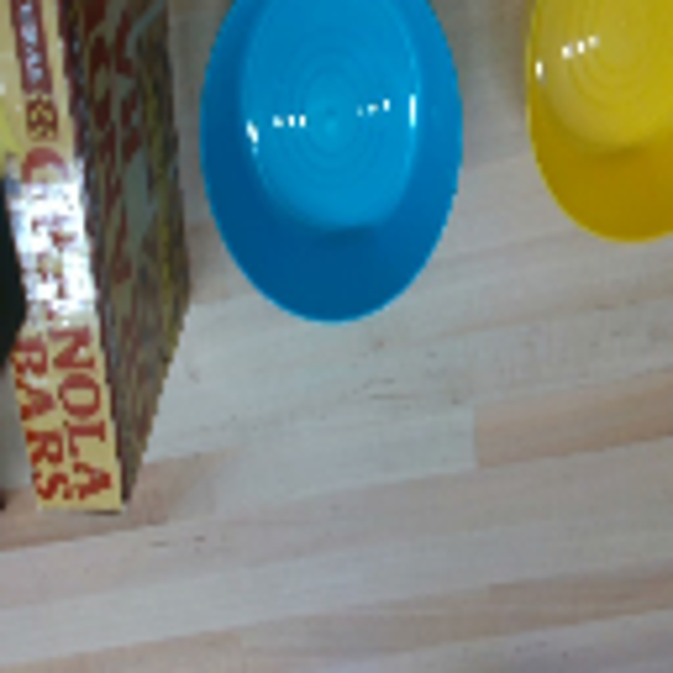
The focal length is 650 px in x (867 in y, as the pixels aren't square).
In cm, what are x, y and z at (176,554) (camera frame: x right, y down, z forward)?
(-10.7, 10.9, 43.3)

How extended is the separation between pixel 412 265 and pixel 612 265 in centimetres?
12.4

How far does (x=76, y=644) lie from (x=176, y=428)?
0.160m

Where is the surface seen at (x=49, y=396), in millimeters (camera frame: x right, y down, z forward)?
(-109, 18, 249)

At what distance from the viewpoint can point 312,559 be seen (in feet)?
1.432

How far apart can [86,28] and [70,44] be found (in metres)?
0.014

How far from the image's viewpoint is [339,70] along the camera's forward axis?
32.2 centimetres

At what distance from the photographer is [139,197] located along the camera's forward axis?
274 mm

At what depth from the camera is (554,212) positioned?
35.1cm

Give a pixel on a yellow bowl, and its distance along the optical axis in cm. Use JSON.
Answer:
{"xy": [612, 107], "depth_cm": 32.9}

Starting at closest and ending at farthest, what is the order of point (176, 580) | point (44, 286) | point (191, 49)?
point (44, 286) < point (191, 49) < point (176, 580)

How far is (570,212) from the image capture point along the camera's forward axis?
0.306 meters

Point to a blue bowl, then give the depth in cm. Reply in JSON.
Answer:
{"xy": [328, 144], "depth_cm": 33.5}

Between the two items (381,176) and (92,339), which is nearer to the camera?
(92,339)

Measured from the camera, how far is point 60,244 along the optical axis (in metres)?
0.225

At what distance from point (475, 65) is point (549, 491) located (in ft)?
0.691

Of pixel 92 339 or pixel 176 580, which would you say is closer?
pixel 92 339

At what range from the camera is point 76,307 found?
0.768 ft

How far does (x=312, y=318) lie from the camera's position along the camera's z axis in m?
0.319
